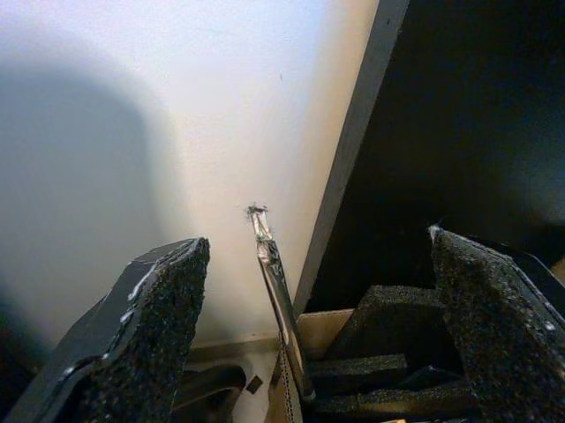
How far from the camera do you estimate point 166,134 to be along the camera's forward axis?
37.4 centimetres

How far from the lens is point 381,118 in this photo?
0.795 ft

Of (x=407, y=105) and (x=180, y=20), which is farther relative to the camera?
(x=180, y=20)

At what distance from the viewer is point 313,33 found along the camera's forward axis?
1.066 ft

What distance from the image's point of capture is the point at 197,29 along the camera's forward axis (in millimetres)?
305

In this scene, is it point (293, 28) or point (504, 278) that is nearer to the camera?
point (504, 278)

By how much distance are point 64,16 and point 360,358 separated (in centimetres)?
45.3

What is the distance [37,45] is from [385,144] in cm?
28.8

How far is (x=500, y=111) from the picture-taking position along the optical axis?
0.25 m

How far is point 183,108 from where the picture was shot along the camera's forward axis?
1.172ft

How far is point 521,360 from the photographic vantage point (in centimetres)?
6.7

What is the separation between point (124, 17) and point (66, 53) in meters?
0.06

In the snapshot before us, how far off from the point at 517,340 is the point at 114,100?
361 mm

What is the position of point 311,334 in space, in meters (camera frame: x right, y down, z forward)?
(0.032, 0.145, 0.423)

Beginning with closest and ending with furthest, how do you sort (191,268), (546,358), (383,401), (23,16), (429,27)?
1. (546,358)
2. (191,268)
3. (429,27)
4. (23,16)
5. (383,401)

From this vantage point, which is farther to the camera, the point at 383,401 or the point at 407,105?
the point at 383,401

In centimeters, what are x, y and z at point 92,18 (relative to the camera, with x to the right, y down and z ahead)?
(-15.2, -15.4, 28.2)

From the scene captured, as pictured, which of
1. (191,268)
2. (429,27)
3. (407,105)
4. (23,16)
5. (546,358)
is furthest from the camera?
(23,16)

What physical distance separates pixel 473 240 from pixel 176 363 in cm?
8.2

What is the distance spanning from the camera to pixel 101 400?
0.06 m

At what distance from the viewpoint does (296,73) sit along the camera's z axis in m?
0.35

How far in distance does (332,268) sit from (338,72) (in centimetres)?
19.4

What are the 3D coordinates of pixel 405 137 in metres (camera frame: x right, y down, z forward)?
(0.087, -0.053, 0.256)
